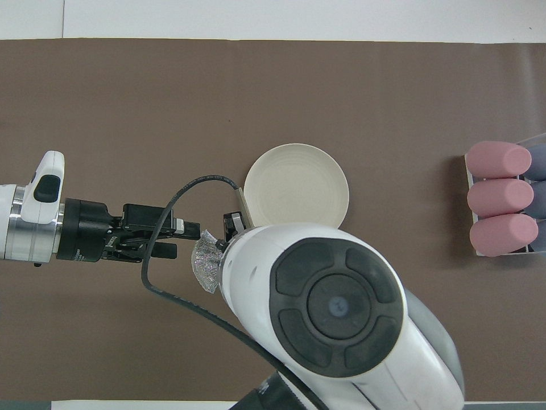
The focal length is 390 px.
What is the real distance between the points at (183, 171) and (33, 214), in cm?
47.5
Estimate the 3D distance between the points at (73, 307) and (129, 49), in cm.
58.6
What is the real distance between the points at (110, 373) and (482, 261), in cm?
83.1
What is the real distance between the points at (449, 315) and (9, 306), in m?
0.940
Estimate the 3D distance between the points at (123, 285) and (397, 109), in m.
0.721
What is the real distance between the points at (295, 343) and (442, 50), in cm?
94.2
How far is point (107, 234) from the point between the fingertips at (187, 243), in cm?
11.3
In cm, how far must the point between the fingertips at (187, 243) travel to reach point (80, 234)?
14.5
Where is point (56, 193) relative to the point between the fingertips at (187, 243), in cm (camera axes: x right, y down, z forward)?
-13.1, -6.5, -11.1
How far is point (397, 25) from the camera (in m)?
0.908
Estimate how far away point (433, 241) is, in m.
0.846
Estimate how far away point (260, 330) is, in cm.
20.8
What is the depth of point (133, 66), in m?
0.889
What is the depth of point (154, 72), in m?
0.889
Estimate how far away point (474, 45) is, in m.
0.901
